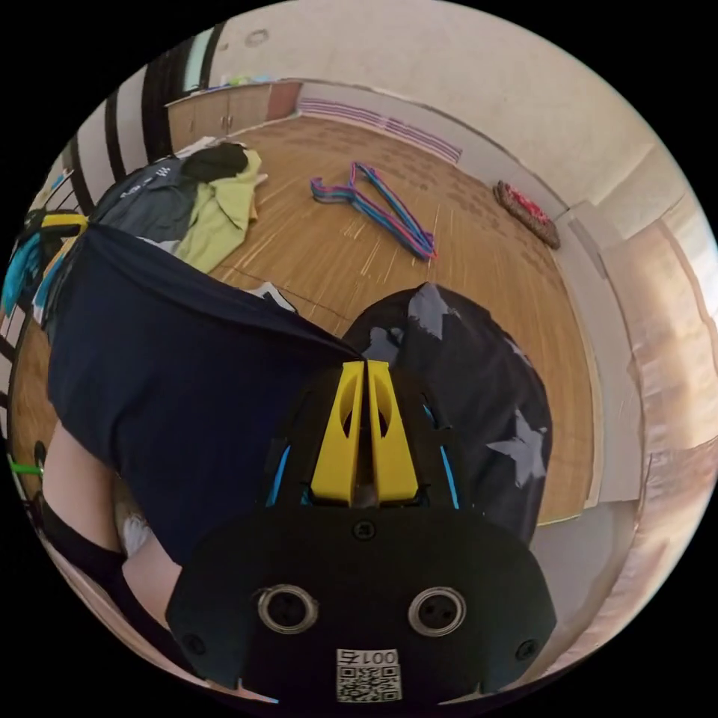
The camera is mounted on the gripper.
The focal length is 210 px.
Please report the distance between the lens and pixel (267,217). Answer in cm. 37.9 cm.
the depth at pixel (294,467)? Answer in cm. 6.4 cm.
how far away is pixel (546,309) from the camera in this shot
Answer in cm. 63.4 cm.
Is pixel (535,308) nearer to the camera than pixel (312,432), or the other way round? Pixel (312,432).
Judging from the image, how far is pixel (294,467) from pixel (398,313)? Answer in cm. 20.8 cm.
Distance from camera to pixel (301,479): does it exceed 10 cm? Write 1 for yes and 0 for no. 0
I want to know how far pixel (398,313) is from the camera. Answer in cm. 23.8 cm.
